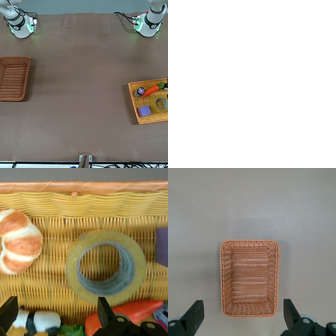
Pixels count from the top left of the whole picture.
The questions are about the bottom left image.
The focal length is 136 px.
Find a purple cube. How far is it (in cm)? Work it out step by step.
Position in the image: (166, 248)
Opposite edges: (166, 228), (166, 266)
Apparent span = 266 - 228 = 38 px
Physical span ≈ 5.9 cm
Distance from the camera = focal length × physical span / apparent span = 136 × 5.9 / 38 = 21.1 cm
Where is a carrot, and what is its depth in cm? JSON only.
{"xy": [140, 308], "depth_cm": 23.2}
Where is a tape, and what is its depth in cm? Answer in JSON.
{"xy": [106, 266], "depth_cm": 24.0}
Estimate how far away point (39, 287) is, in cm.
25.0
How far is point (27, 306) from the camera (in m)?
0.257
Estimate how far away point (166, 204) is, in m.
0.185
